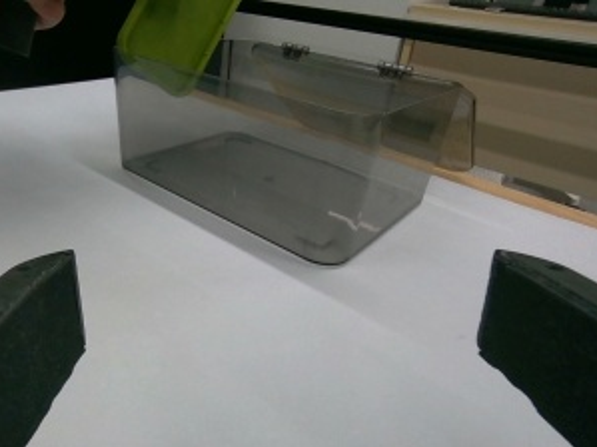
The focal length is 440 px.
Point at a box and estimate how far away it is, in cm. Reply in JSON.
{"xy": [262, 134], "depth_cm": 26.5}
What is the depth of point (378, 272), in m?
0.277
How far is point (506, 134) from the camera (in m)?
1.300
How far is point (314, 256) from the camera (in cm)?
27.5
